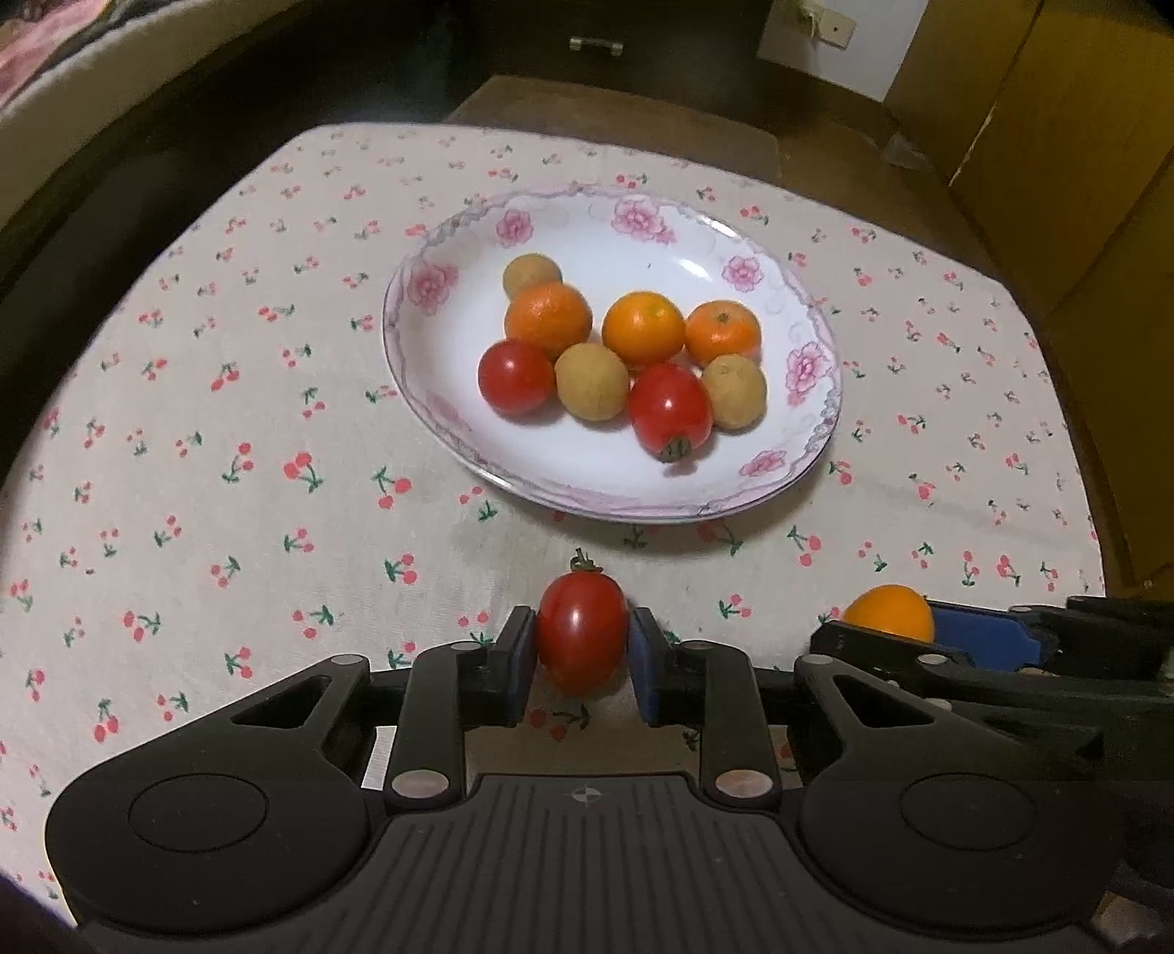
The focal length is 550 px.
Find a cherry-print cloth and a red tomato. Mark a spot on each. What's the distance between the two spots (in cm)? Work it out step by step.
Cherry-print cloth: at (230, 505), depth ≈ 18.0 cm
Red tomato: at (670, 409), depth ≈ 18.8 cm
Gap in the image plane ≈ 17.0 cm
Depth gap = 18.8 − 18.0 = 0.8 cm
Straight-line distance = √(gap in the image plane² + depth gap²) = √(17.0² + 0.8²) = 17.0 cm
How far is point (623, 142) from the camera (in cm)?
36.2
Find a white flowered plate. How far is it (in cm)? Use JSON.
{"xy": [613, 243], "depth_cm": 25.7}
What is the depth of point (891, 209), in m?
0.905
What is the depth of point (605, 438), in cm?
20.7
